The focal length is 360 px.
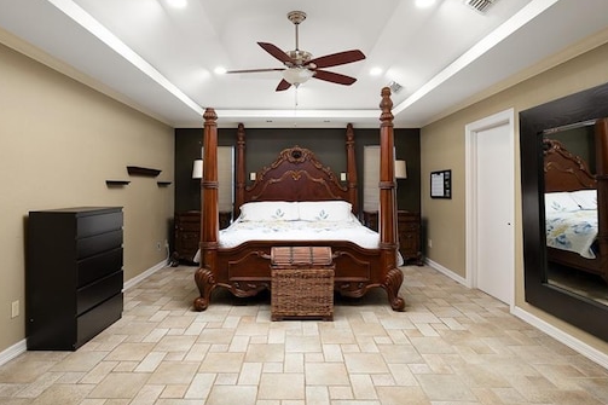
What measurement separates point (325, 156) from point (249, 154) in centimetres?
127

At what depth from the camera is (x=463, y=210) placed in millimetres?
4578

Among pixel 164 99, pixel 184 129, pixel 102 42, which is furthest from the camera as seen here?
pixel 184 129

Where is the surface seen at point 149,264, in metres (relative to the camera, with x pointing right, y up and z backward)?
(-2.16, -0.85, -4.94)

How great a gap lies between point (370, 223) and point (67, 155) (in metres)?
4.17

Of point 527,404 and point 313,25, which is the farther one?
point 313,25

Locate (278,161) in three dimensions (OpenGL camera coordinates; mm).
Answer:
(-419, 672, -5804)

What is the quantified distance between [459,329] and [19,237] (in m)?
3.59

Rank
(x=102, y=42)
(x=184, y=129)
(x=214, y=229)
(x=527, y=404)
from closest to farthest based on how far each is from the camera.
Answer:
(x=527, y=404) → (x=102, y=42) → (x=214, y=229) → (x=184, y=129)

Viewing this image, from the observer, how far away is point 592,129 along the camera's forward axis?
2.56m

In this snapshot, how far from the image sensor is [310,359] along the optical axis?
2584 millimetres

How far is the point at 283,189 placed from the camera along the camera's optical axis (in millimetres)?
5756

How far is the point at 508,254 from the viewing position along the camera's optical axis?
150 inches

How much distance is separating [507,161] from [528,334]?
1.72 metres

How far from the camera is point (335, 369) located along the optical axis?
245 cm

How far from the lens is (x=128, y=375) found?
234cm

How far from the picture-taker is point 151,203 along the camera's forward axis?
197 inches

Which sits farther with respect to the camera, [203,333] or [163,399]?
[203,333]

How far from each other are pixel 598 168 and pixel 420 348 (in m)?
1.79

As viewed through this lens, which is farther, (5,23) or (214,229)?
(214,229)

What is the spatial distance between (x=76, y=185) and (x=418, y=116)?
4550 mm

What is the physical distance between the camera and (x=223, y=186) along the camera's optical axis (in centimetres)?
585

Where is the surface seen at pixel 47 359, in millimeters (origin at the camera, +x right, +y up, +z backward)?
(-1835, -1122, -2539)
